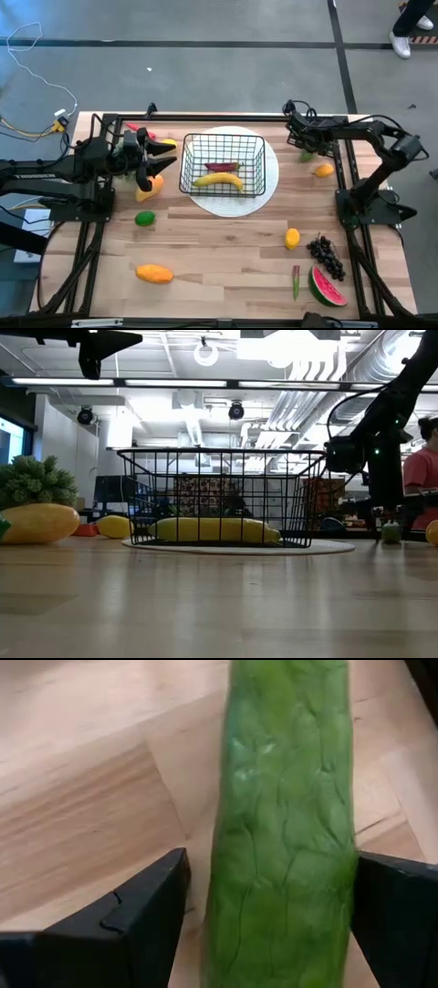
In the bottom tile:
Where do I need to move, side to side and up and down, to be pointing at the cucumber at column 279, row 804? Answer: 2 mm right, then 27 mm up.
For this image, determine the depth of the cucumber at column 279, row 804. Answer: 80 mm.
